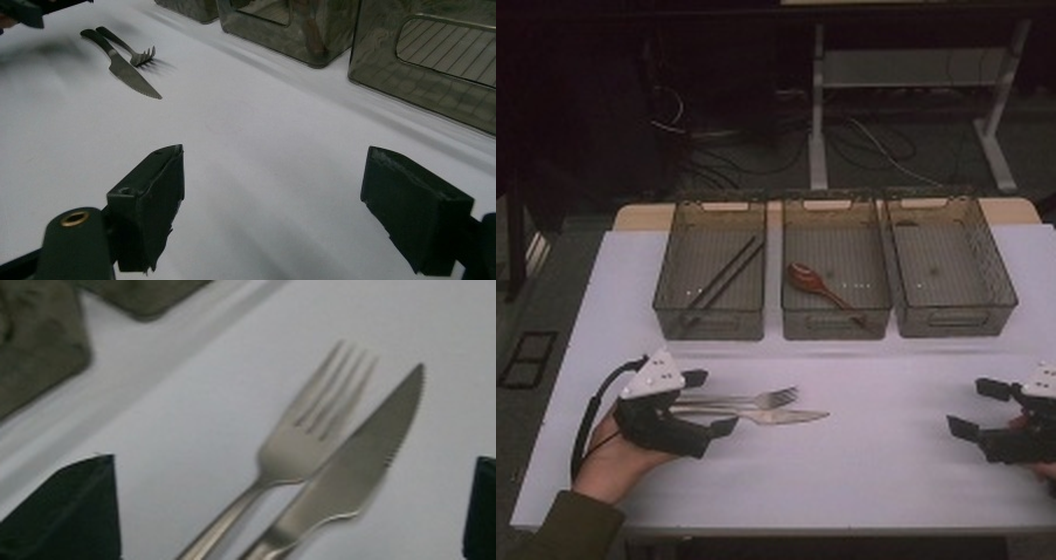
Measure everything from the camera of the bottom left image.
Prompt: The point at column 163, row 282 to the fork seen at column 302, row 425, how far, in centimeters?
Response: Approx. 9.9 cm.

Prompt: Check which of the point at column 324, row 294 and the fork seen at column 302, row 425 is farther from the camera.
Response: The point at column 324, row 294.

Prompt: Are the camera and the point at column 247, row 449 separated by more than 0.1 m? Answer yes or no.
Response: Yes.

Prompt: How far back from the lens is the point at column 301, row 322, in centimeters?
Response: Approx. 24.5 cm.

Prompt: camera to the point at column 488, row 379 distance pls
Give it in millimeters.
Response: Approx. 221 mm.

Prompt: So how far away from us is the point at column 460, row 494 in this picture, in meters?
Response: Approx. 0.175 m.

